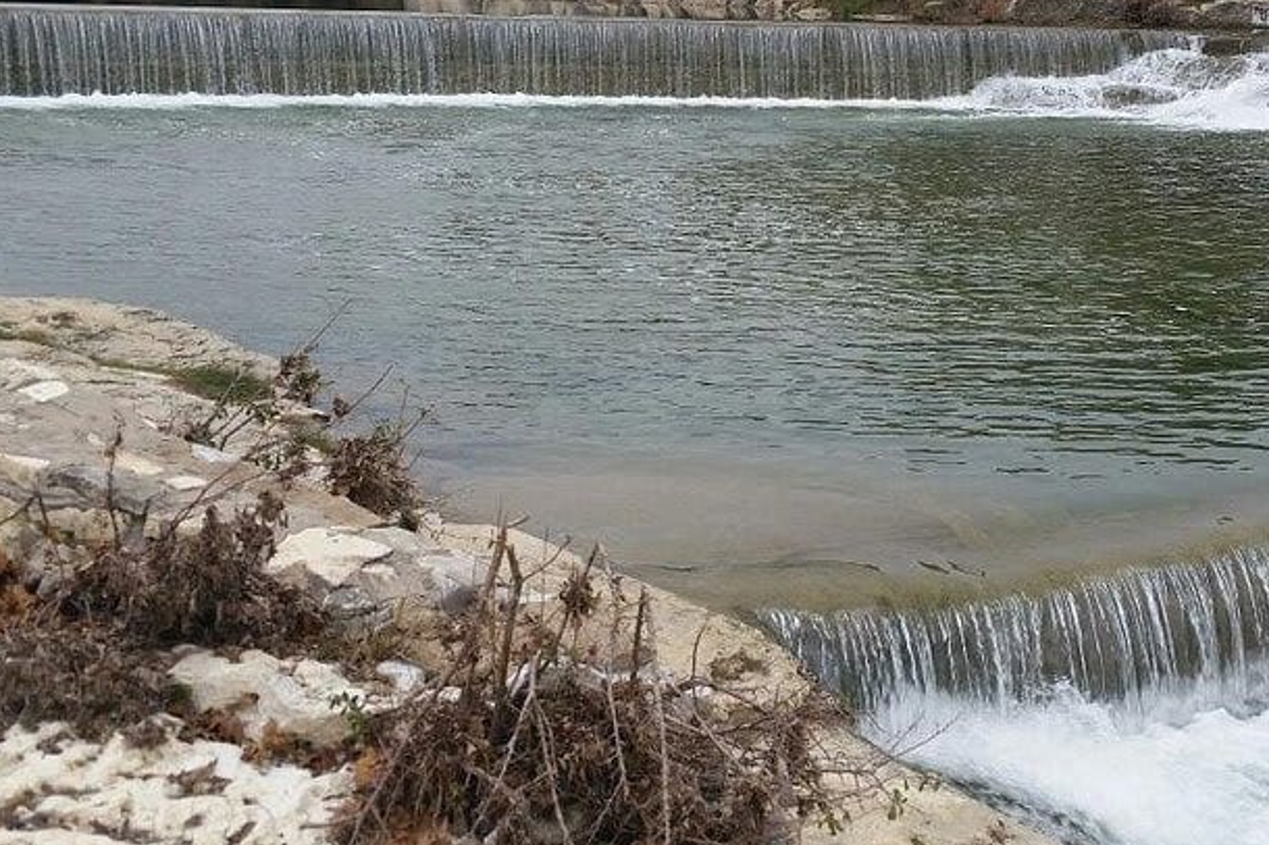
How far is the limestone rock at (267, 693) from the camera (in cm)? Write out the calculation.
Edges: (167, 672), (361, 713)
Real span ≈ 38.7 cm
Span in the image = √((361 - 167)² + (713 - 672)²) = 198 px
Focal length ≈ 1830 px
Distance = focal length × real span / span in the image = 1830 × 38.7 / 198 = 357.7 cm
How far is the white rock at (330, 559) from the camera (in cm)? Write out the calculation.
Edges: (281, 539), (380, 566)
Real span ≈ 23.1 cm
Span in the image = √((380 - 281)² + (566 - 539)²) = 103 px
Distance = focal length × real span / span in the image = 1830 × 23.1 / 103 = 410.4 cm
